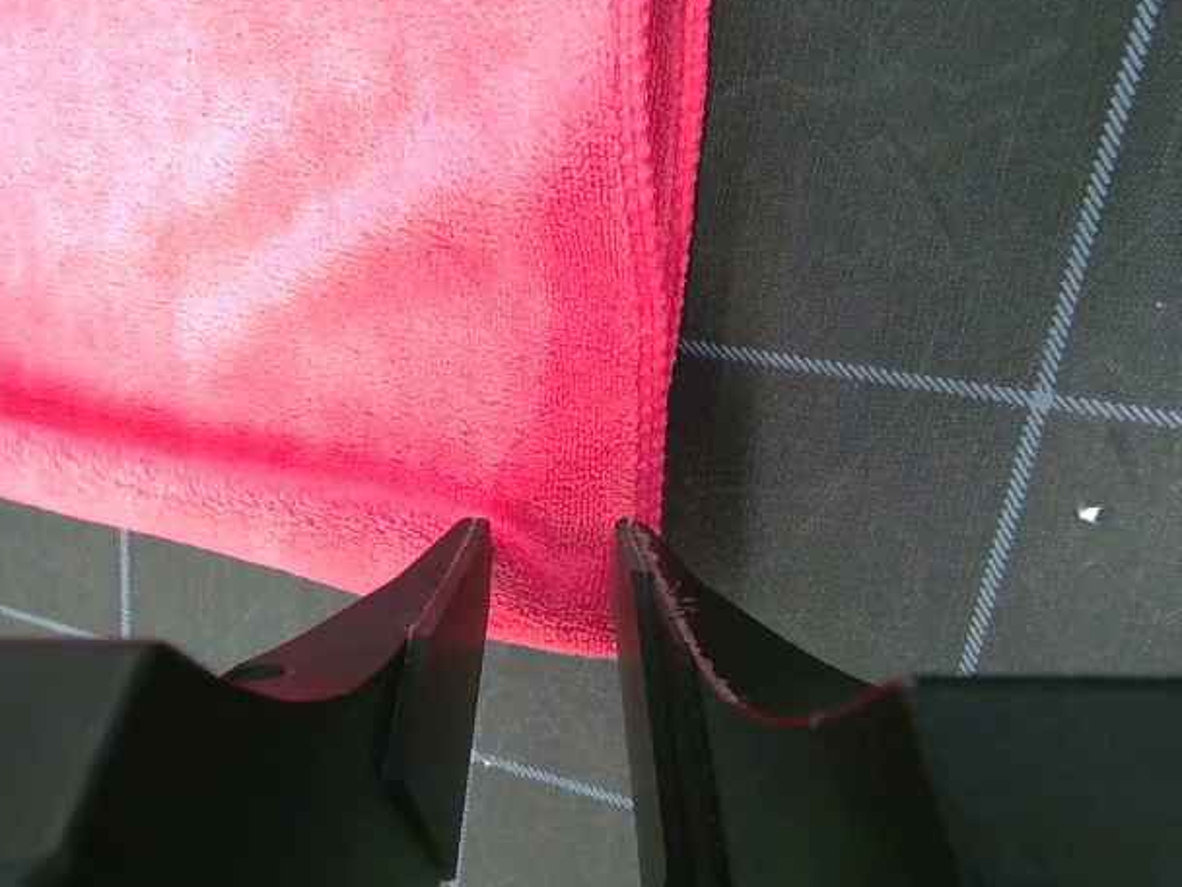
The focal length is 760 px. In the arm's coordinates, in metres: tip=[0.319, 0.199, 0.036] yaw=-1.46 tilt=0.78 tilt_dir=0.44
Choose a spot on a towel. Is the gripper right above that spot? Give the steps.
Towel: at (312, 269)
Where the gripper would land: (560, 535)
Error right in the image ≈ -0.055 m
Error up in the image ≈ 0.054 m
Image right, in the arm's axes = (cos(yaw), sin(yaw)) = (cos(-1.46), sin(-1.46)) = (0.111, -0.994)
Image up, in the arm's axes = (-sin(yaw), cos(yaw)) = (0.994, 0.111)
Move = error right × image right + error up × image up = -0.055 × (0.111, -0.994) + 0.054 × (0.994, 0.111) = (0.048, 0.061) m
New position = tip + move = (0.319, 0.199) + (0.048, 0.061) = (0.367, 0.260) m
Distance to move = √(0.048² + 0.061²) = 0.078 m
Lined up (within 0.02 m)? 0.078 ≥ 0.02, so no
